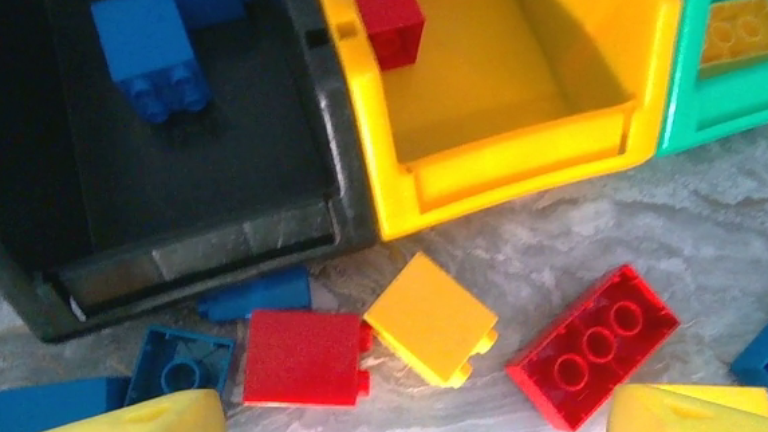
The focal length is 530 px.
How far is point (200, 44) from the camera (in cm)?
24.3
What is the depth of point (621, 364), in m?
0.203
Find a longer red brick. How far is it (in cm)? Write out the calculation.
Location: (594, 342)
Edges: (535, 404), (655, 293)
Apparent span = √((655 − 535)² + (404 − 293)²) = 163 px
Physical span ≈ 6.7 cm
Distance = focal length × physical span ÷ apparent span = 530 × 6.7 ÷ 163 = 21.8 cm
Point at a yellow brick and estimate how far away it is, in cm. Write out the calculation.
Location: (430, 317)
Edges: (389, 286), (471, 357)
Apparent span = √((471 − 389)² + (357 − 286)²) = 108 px
Physical span ≈ 3.9 cm
Distance = focal length × physical span ÷ apparent span = 530 × 3.9 ÷ 108 = 19.1 cm
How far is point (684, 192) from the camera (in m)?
0.251
